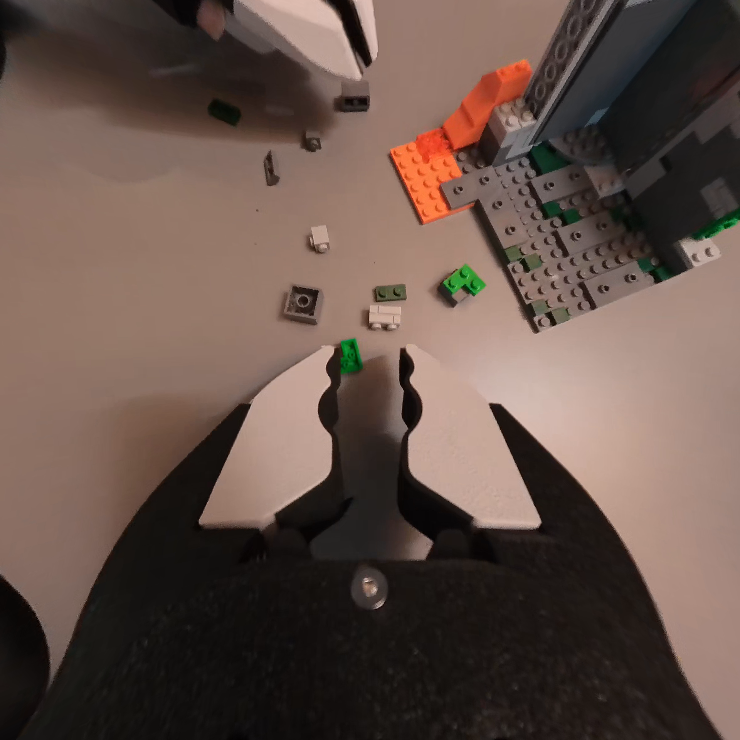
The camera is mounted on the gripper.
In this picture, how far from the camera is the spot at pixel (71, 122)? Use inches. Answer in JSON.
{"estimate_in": 7.0}
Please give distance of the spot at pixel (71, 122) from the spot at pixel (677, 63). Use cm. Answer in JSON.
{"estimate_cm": 30.9}
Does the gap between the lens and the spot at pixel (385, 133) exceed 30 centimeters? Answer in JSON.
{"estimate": false}
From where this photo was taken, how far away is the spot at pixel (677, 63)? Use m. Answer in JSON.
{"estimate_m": 0.136}
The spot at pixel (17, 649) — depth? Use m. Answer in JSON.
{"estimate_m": 0.131}
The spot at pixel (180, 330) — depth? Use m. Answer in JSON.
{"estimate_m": 0.163}
